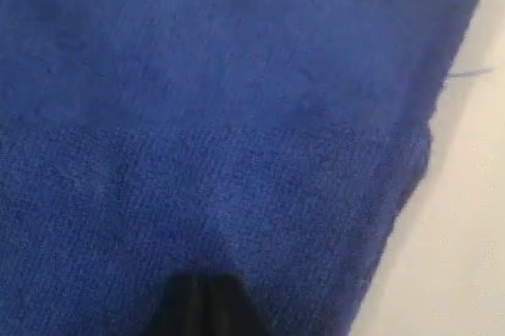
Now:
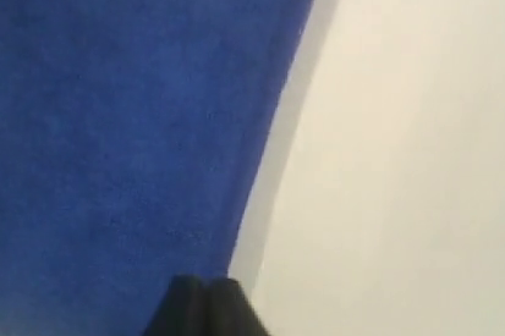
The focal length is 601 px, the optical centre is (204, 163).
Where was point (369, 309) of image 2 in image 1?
out of view
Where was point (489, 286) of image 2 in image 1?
out of view
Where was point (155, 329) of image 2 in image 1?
on the gripper
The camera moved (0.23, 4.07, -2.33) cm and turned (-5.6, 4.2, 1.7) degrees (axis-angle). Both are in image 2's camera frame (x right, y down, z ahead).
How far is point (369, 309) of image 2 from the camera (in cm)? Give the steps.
Match in image 1: out of view, so can't triangulate
Estimated depth ≈ 16.0 cm
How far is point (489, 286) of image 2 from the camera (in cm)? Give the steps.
Match in image 1: out of view, so can't triangulate
Estimated depth ≈ 15.9 cm
